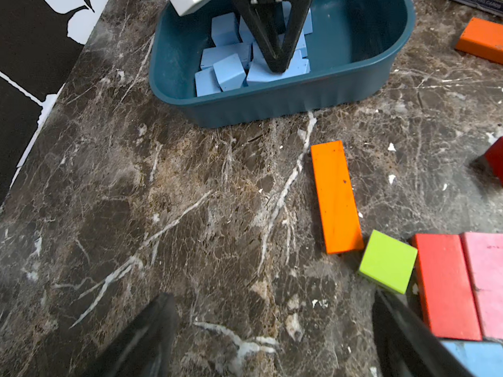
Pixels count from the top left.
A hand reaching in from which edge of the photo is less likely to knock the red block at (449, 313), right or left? left
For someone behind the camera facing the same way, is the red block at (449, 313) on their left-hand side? no
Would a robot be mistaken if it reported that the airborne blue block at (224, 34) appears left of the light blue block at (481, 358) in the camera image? no
